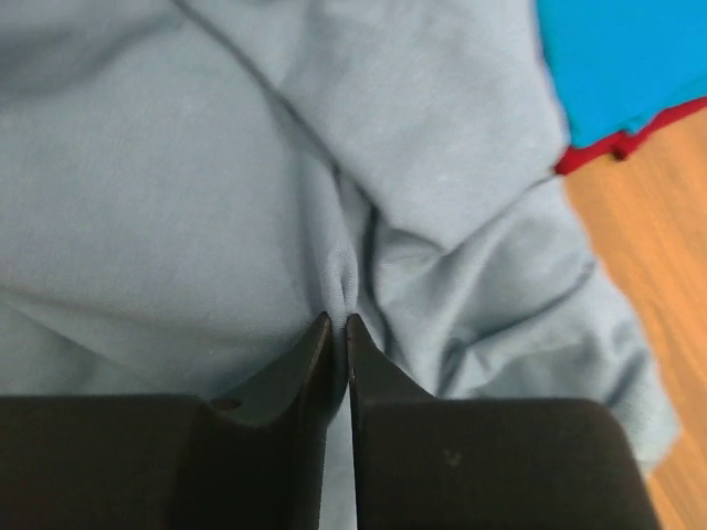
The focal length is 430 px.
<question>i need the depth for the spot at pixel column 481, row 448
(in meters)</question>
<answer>0.031</answer>
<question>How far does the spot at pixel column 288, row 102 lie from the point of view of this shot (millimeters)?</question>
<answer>143</answer>
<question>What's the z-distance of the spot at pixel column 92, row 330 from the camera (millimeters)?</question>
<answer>124</answer>
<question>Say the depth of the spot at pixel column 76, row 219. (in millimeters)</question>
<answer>117</answer>
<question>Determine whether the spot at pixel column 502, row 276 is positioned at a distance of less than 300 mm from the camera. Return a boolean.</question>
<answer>True</answer>
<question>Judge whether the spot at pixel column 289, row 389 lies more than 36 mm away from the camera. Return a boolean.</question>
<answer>True</answer>
